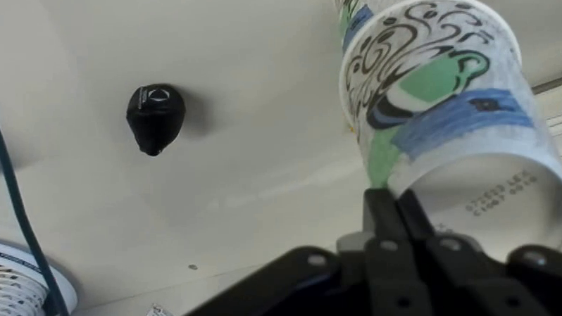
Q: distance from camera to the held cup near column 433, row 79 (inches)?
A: About 7.1 in.
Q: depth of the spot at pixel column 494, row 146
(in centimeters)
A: About 15.1 cm.
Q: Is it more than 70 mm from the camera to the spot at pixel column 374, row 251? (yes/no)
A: Yes
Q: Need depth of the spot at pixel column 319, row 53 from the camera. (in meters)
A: About 0.482 m.
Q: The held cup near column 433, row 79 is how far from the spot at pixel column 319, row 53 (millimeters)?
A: Close to 309 mm.
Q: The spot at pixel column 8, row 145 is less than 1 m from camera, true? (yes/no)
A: Yes
